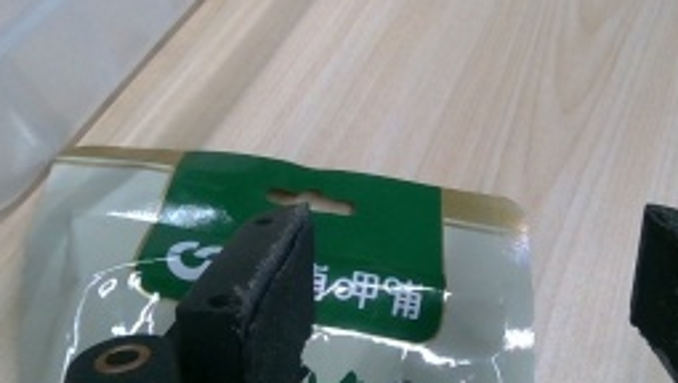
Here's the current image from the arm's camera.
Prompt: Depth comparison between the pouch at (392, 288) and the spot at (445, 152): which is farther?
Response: spot at (445, 152)

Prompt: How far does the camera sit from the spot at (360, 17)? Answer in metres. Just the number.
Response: 0.205

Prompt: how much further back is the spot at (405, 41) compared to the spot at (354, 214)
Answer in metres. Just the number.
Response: 0.040

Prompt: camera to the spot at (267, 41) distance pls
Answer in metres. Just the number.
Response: 0.197

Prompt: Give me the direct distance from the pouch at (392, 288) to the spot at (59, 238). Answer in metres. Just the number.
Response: 0.080

